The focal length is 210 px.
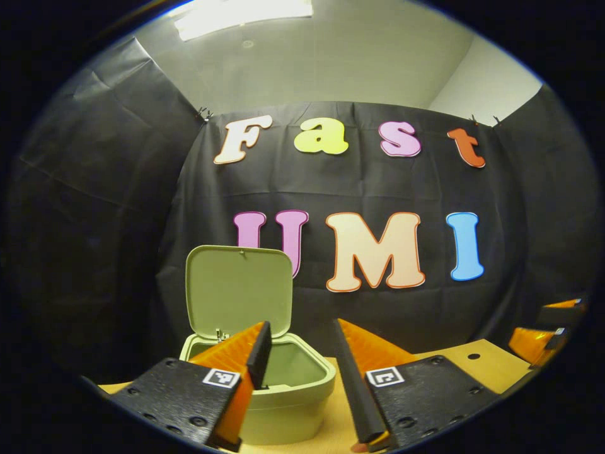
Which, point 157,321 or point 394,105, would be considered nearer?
point 157,321

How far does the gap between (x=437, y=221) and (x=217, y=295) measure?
2.315 ft

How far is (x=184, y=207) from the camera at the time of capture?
30.90 inches

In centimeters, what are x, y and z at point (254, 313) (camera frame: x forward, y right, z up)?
(31.7, -8.5, -17.2)

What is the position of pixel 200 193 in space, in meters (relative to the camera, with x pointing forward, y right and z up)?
(0.782, -0.443, 0.167)

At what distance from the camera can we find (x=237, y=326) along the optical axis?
302 millimetres

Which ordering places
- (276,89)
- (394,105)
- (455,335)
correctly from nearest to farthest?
1. (455,335)
2. (394,105)
3. (276,89)

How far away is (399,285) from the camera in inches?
23.15

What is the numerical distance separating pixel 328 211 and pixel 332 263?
19.7 cm

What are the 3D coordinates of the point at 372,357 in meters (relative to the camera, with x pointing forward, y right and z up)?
(0.078, 0.036, -0.076)

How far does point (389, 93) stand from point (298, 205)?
2062 millimetres

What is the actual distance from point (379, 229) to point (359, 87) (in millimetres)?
1935

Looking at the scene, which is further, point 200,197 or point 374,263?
point 200,197

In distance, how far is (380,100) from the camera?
173.1 cm

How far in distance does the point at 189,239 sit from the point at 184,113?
702 millimetres

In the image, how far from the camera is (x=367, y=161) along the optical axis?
706 millimetres

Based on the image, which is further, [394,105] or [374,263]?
[394,105]

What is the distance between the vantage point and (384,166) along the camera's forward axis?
69.0cm

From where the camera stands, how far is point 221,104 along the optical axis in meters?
1.408

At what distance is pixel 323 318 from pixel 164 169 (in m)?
0.915

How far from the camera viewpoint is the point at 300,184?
2.354ft

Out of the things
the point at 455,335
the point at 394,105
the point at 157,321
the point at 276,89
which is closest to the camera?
the point at 455,335

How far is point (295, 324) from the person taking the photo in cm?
62.8
